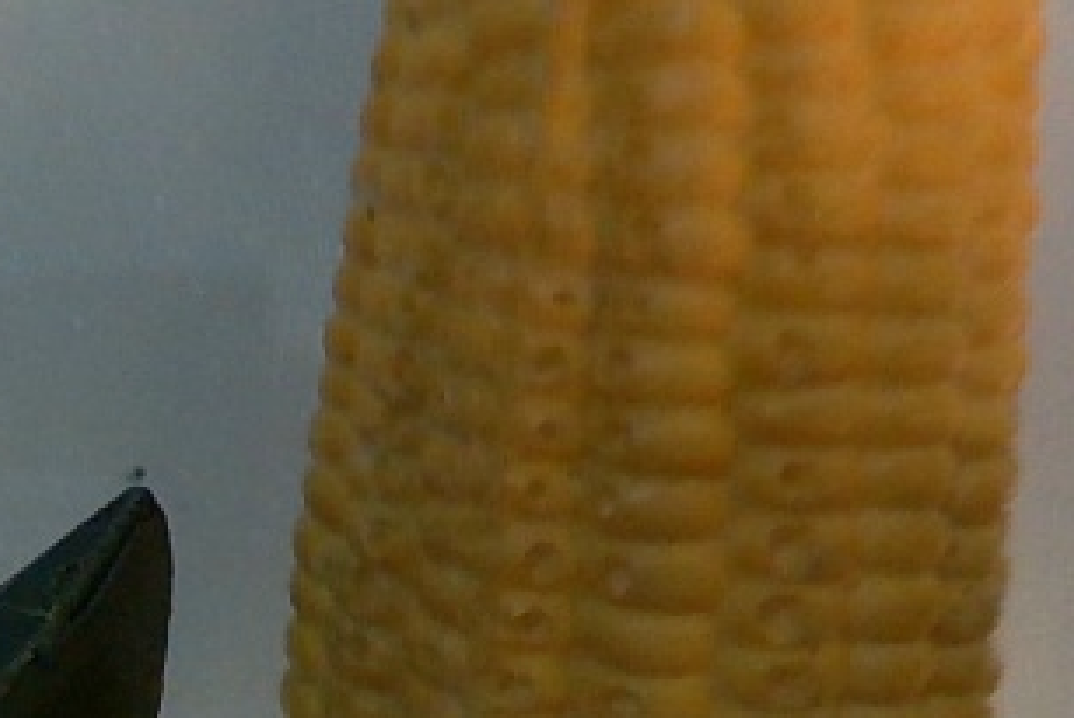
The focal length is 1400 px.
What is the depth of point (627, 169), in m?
0.077
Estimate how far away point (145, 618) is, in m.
0.096
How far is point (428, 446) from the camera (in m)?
0.082
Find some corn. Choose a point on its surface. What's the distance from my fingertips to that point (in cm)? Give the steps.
Where the fingertips would meet: at (736, 550), depth ≈ 10.0 cm
Corn: at (680, 260), depth ≈ 7.6 cm
Ahead = object depth - fingertip depth = 7.6 - 10.0 = -2.4 cm
Right of the fingertips ≈ -0.5 cm
Down from the fingertips ≈ -2.1 cm
Straight-line distance = sqrt(ahead^2 + right^2 + down^2) = sqrt((-2.4)^2 + (-0.5)^2 + (-2.1)^2) = 3.2 cm
